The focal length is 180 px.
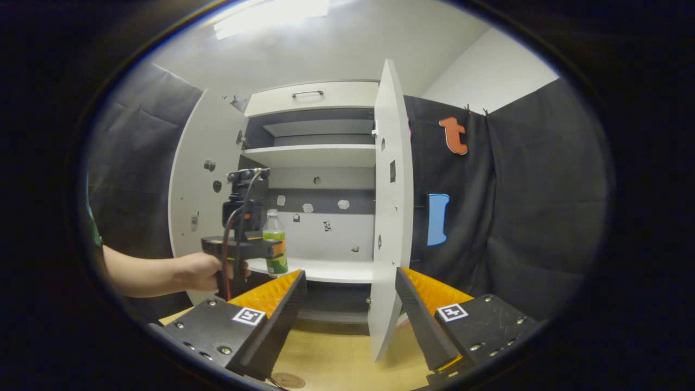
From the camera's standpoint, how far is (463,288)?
843 mm

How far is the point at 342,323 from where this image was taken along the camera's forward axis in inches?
19.49

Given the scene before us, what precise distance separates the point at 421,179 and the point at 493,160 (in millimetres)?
578

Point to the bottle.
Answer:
(277, 265)

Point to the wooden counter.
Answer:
(336, 352)

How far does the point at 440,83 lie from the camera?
144.4cm

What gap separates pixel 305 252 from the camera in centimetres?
79.5

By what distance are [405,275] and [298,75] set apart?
238.3cm

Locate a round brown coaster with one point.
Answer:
(288, 379)

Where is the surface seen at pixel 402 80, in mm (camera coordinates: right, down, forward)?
(701, -1741, 1671)

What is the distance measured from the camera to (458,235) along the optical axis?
0.839 metres

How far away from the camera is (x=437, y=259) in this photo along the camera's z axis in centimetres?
84.5

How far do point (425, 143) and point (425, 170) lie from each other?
17.7cm

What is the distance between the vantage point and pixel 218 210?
1.364 feet

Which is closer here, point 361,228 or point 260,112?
point 260,112

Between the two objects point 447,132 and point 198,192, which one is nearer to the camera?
point 198,192

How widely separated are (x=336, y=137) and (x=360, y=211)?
417 mm

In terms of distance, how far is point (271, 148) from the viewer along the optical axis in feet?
1.732

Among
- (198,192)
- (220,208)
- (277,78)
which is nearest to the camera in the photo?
(198,192)

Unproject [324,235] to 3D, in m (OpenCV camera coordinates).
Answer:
(-0.112, 0.191, 0.799)
